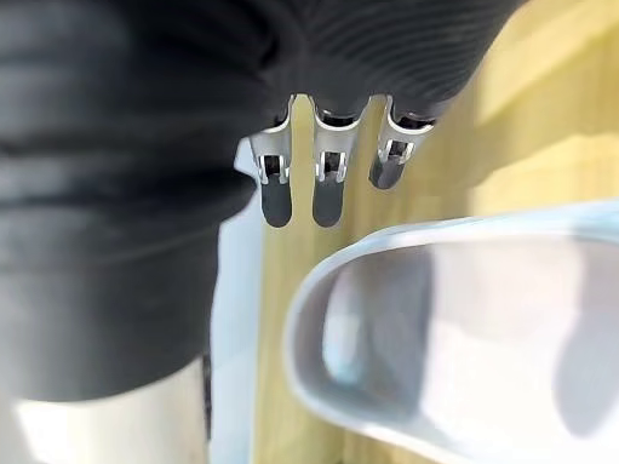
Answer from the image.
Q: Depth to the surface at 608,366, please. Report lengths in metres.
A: The camera is separated from the surface at 608,366 by 0.110 m.
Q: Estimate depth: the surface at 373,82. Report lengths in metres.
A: From the viewpoint of this photo, the surface at 373,82 is 0.076 m away.
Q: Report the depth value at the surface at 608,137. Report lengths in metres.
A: The range from the camera to the surface at 608,137 is 0.143 m.
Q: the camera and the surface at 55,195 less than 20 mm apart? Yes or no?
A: No.
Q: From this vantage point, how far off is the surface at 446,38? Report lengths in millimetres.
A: The camera is separated from the surface at 446,38 by 65 mm.
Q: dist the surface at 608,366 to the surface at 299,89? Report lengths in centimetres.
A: The surface at 608,366 and the surface at 299,89 are 12.2 cm apart.
